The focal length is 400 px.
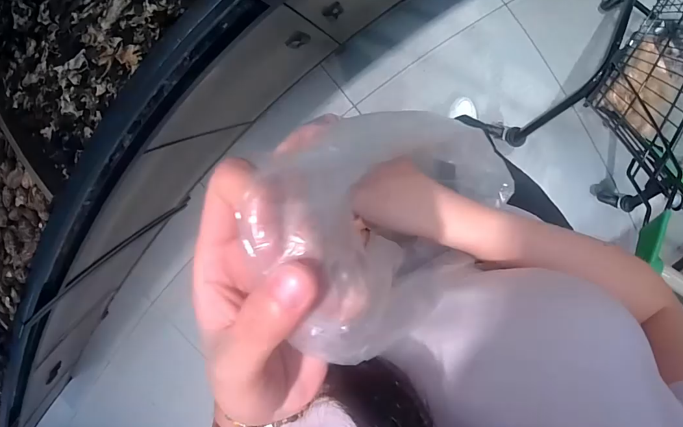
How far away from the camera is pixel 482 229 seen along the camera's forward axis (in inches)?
9.78

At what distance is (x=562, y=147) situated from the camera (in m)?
1.158

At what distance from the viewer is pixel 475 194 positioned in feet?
0.971

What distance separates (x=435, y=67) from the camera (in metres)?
1.157

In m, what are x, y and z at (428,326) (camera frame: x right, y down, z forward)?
(0.044, 0.059, 0.199)

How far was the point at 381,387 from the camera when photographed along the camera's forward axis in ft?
0.529

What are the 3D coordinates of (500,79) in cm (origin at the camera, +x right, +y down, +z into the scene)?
(47.0, -43.1, 112.9)

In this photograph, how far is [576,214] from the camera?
1200mm

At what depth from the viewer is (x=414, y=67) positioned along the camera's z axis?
3.840 ft

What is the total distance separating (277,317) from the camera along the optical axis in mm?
125

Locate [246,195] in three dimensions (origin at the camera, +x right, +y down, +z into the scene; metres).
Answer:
(-0.031, -0.006, 0.126)

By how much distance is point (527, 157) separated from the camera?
1.165 metres
